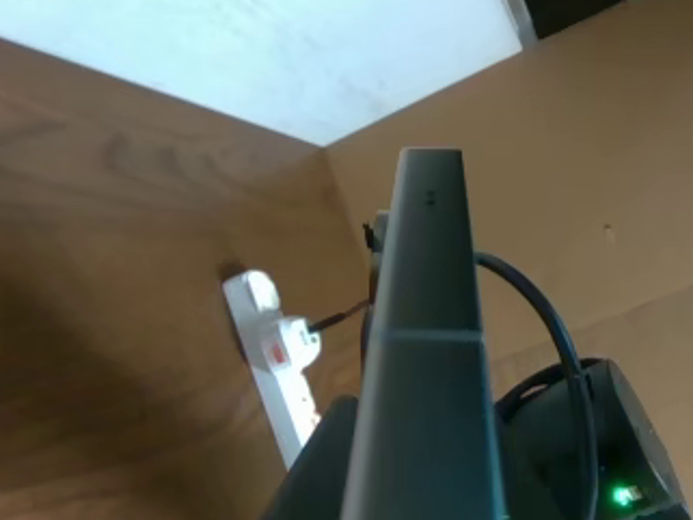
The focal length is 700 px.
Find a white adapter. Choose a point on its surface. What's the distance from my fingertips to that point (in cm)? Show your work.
Where the fingertips would meet: at (411, 434), depth ≈ 9.5 cm
White adapter: at (279, 344), depth ≈ 64.8 cm
Forward = object depth - fingertip depth = 64.8 - 9.5 = 55.3 cm
Right of the fingertips ≈ -12.8 cm
Down from the fingertips ≈ 11.2 cm
Distance = √(forward² + right² + down²) = √(55.3² + (-12.8)² + 11.2²) = 57.9 cm
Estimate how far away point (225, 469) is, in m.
0.573
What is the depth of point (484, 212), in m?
1.039
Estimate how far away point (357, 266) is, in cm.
107.5
